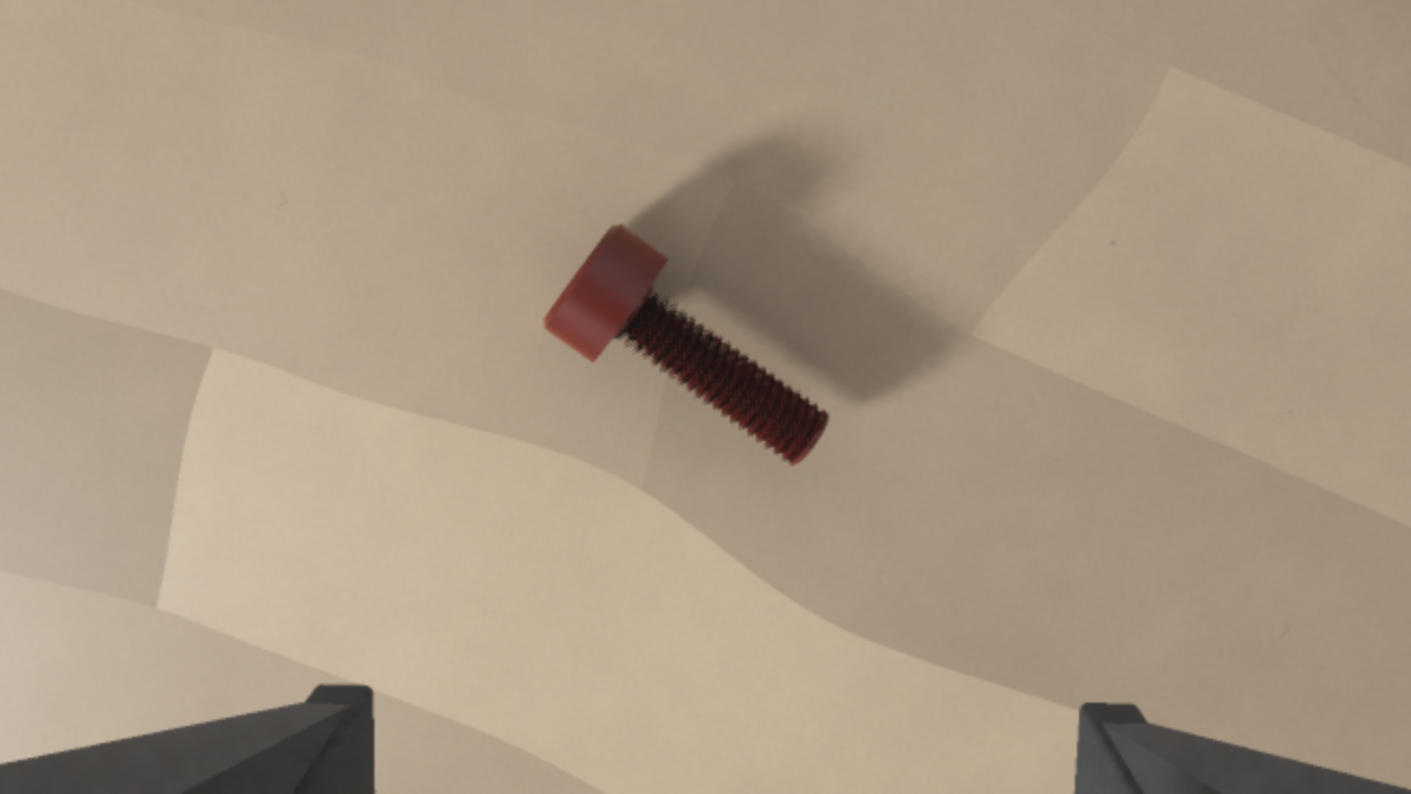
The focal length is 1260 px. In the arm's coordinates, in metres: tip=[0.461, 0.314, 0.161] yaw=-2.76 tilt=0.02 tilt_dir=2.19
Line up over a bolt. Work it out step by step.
Bolt: pixel (677, 343)
Spot straight below the gripper: (728, 494)
Gap right in the image ~ -0.010 m
Gap up in the image ~ 0.032 m
Image right, in the arm's axes = (cos(yaw), sin(yaw)) = (cos(-2.76), sin(-2.76)) = (-0.928, -0.372)
Image up, in the arm's axes = (-sin(yaw), cos(yaw)) = (0.372, -0.928)
Move = gap right * image right + gap up * image up = -0.010 * (-0.928, -0.372) + 0.032 * (0.372, -0.928) = (0.021, -0.026) m
Target = tip + move = (0.461, 0.314) + (0.021, -0.026) = (0.482, 0.288) m
Distance to move = sqrt(0.021**2 + (-0.026)**2) = 0.033 m
Already lined up (within 0.02 m)? 0.033 >= 0.02, so no
